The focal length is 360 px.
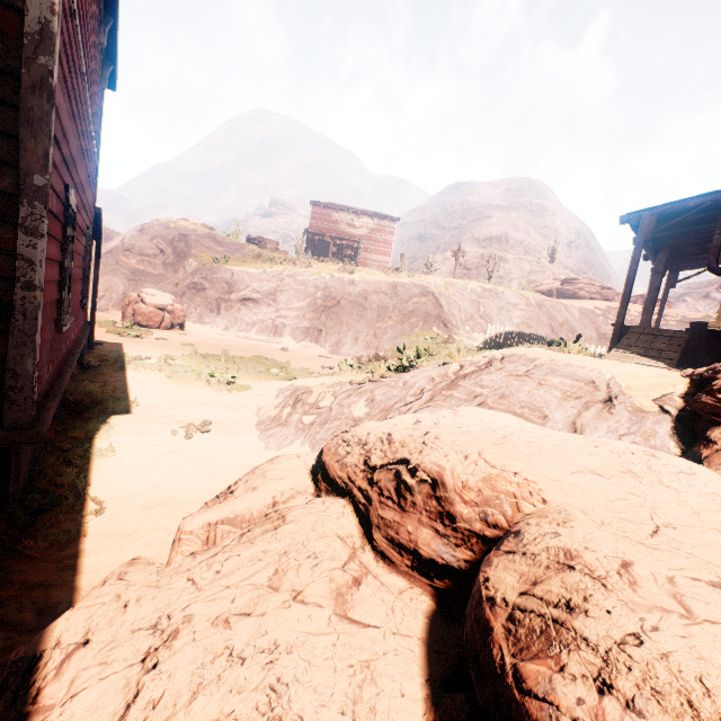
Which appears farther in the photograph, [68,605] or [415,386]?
[415,386]

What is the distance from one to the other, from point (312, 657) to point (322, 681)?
9 centimetres

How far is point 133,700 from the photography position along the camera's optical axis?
133 centimetres

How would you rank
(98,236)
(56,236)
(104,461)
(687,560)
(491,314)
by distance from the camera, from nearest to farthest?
(687,560) < (56,236) < (104,461) < (98,236) < (491,314)

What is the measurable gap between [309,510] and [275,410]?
4.89m

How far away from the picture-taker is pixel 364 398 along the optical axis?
6094 millimetres

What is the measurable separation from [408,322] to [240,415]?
60.3 feet

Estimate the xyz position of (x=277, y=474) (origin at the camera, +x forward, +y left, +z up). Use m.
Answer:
(3.36, 0.77, -1.06)

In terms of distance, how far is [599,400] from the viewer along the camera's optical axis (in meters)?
3.84

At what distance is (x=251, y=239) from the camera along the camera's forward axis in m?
38.1

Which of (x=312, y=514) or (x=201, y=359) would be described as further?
(x=201, y=359)

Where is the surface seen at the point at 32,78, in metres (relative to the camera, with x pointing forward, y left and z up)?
(2.72, 2.48, 2.13)

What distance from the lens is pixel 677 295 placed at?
63094mm

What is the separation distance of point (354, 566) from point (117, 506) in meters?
3.20

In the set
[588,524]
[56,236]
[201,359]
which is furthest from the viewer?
[201,359]

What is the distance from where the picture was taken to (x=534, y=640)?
1.11 meters

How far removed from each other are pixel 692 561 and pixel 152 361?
12548 millimetres

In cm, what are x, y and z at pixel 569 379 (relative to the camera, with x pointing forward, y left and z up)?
(431, -250, -22)

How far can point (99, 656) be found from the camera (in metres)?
1.52

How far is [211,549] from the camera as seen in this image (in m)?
2.24

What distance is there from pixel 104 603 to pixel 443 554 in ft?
5.82

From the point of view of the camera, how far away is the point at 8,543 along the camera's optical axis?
2.88 m

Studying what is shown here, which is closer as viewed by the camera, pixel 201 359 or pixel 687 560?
pixel 687 560
